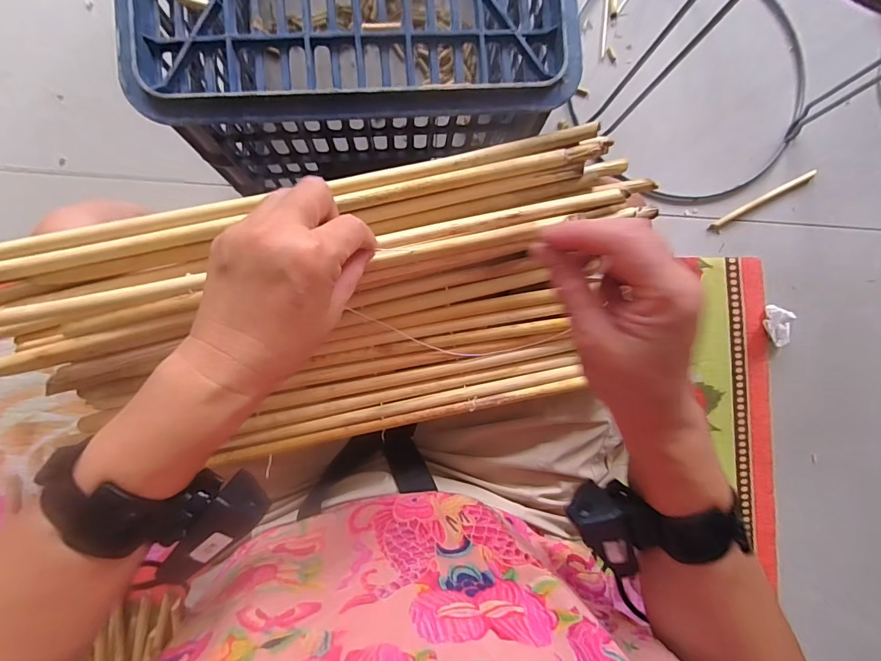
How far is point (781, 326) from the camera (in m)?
0.588
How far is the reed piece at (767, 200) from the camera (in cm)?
62.6
